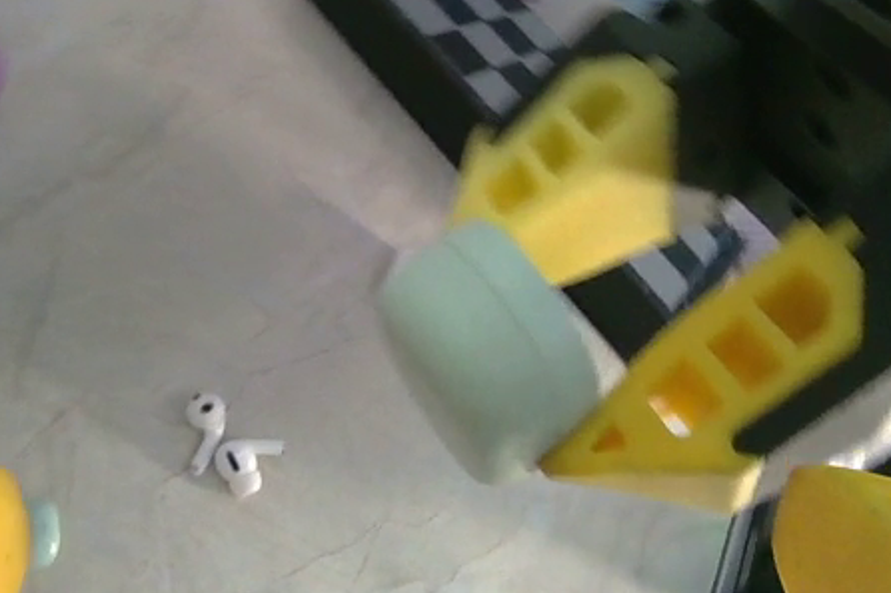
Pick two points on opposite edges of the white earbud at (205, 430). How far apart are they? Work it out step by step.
Physical span ≈ 2.9 cm
Endpoints: (205, 394), (205, 468)
Span in pixels = 468 - 394 = 74 px
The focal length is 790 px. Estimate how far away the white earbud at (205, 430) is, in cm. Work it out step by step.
Depth = focal length * physical span / span in pixels = 790 * 2.9 / 74 = 31.0 cm
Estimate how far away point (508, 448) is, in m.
0.130
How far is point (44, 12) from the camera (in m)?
0.411
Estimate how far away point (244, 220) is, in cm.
40.0
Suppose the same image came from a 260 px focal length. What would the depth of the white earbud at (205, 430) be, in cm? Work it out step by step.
Depth = focal length * physical span / span in pixels = 260 * 2.9 / 74 = 10.2 cm
